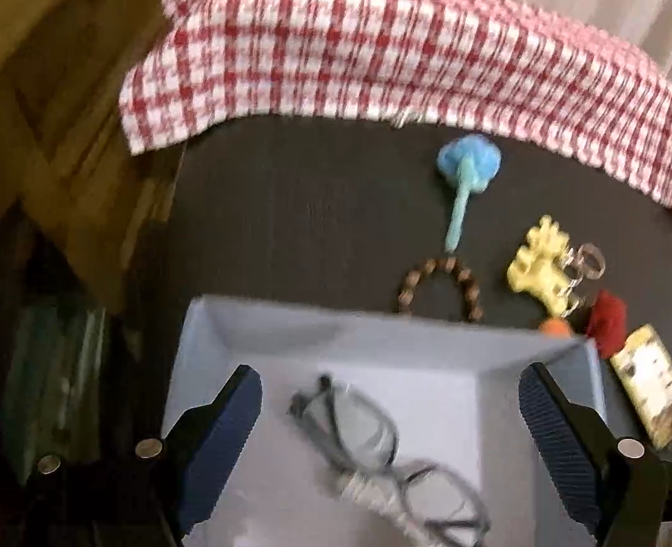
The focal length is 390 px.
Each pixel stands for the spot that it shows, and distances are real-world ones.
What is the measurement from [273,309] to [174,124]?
224 millimetres

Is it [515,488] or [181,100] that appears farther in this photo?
[181,100]

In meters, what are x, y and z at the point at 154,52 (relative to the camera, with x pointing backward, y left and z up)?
(-0.258, 0.157, 0.180)

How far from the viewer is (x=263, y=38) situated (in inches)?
10.91

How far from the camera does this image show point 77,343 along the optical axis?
35.5 cm

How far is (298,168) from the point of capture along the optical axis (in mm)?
323

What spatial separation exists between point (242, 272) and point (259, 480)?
142 millimetres

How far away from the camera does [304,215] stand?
11.79 inches

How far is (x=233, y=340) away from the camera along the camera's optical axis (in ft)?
0.710

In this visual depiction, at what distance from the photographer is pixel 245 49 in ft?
0.933

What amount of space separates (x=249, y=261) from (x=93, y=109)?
26.4cm

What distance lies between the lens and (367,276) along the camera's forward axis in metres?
0.278

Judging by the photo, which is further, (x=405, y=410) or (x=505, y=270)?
(x=505, y=270)

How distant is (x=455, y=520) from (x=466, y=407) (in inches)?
3.01

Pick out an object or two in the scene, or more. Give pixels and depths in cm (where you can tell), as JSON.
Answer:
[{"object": "glasses", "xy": [389, 460]}, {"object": "pale blue box", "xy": [188, 359], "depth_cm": 17.3}]

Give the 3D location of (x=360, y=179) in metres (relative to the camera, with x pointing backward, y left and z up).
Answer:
(-0.322, -0.020, 0.080)

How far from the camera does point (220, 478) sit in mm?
79

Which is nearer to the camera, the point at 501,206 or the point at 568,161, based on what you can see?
the point at 501,206
